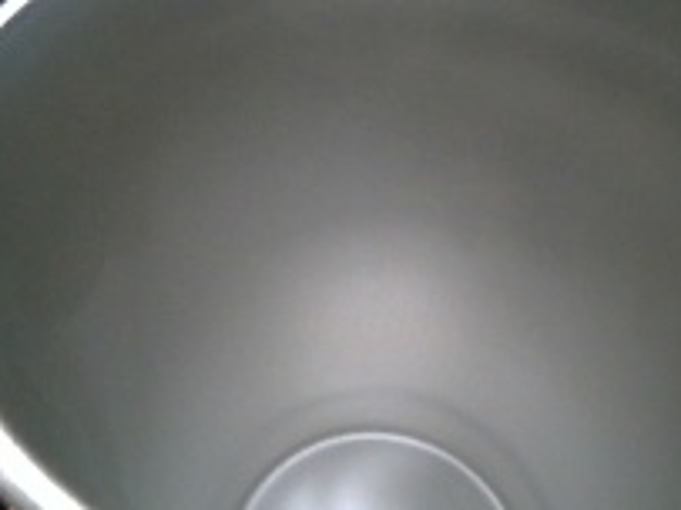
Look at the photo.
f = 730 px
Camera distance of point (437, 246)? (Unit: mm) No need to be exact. 157 millimeters
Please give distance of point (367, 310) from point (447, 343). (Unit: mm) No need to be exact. 19 millimeters
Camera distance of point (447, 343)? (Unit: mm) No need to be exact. 162 millimeters
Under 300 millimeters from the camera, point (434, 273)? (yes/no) yes
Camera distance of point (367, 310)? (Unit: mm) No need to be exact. 162 millimeters
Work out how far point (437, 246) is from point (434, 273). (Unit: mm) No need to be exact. 6 millimeters
